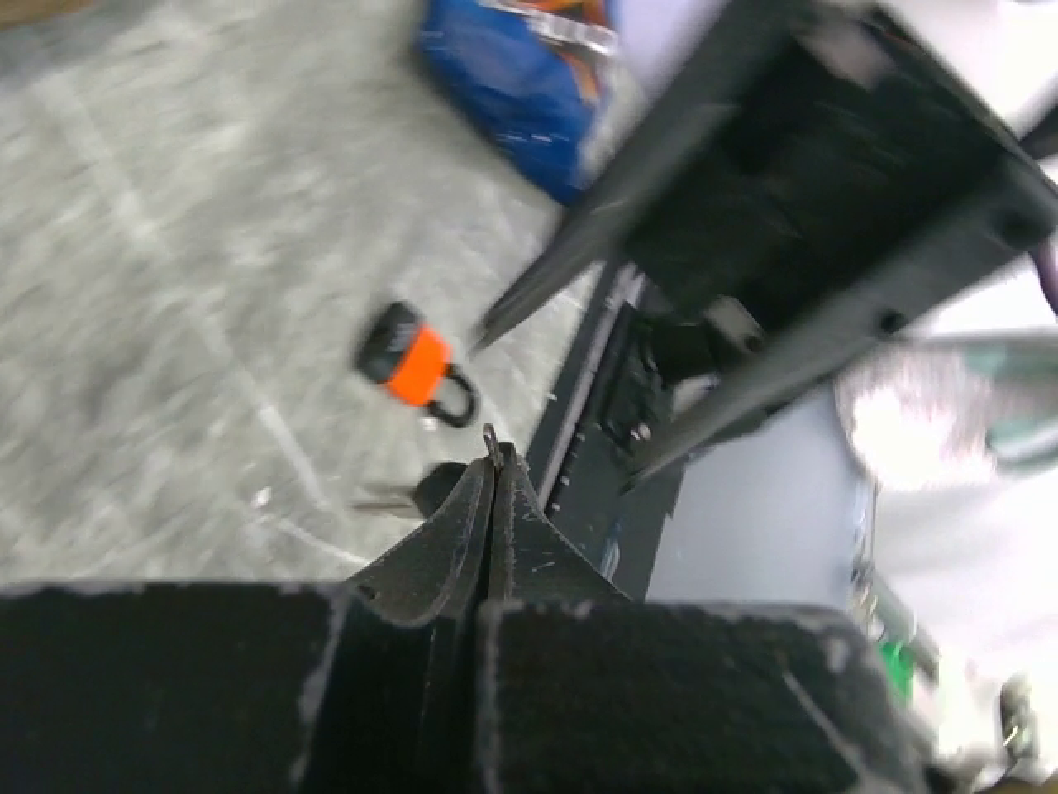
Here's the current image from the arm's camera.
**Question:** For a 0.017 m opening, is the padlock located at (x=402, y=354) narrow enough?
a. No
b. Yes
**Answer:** a. No

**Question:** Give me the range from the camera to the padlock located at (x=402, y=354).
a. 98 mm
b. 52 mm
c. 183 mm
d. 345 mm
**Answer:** d. 345 mm

